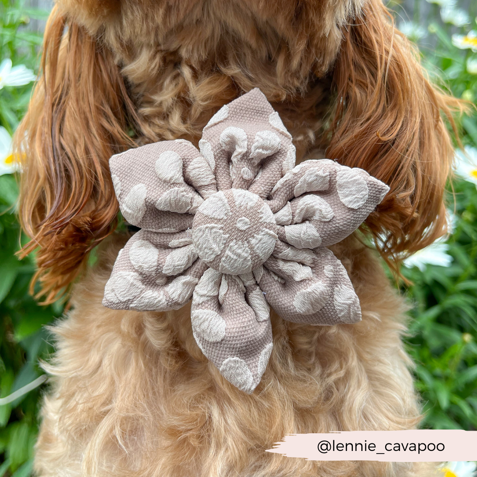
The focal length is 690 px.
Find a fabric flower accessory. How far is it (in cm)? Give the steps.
Pixel: (238, 234)
Opposite edges: (112, 177), (355, 293)
Apparent span = sqrt((355 - 112)^2 + (293 - 177)^2) = 269 px
Real span: about 10.6 cm
Depth = focal length * real span / apparent span = 690 * 10.6 / 269 = 27.2 cm
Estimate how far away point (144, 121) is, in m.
0.302
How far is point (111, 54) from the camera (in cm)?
29.6
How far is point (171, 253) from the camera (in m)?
0.273
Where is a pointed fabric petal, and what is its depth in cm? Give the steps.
Pixel: (323, 202)
Opposite edges: (275, 216), (387, 185)
Apparent span = sqrt((387 - 275)^2 + (216 - 185)^2) = 116 px
Real span: about 4.5 cm
Depth = focal length * real span / apparent span = 690 * 4.5 / 116 = 26.8 cm
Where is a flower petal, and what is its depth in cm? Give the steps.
Pixel: (232, 327)
Opposite edges: (214, 270), (251, 391)
Apparent span = sqrt((251 - 214)^2 + (391 - 270)^2) = 127 px
Real span: about 4.9 cm
Depth = focal length * real span / apparent span = 690 * 4.9 / 127 = 26.6 cm
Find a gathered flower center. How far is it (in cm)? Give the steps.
Pixel: (234, 232)
Opposite edges: (203, 260), (264, 202)
Apparent span = sqrt((264 - 203)^2 + (260 - 202)^2) = 84 px
Real span: about 3.2 cm
Depth = focal length * real span / apparent span = 690 * 3.2 / 84 = 26.3 cm
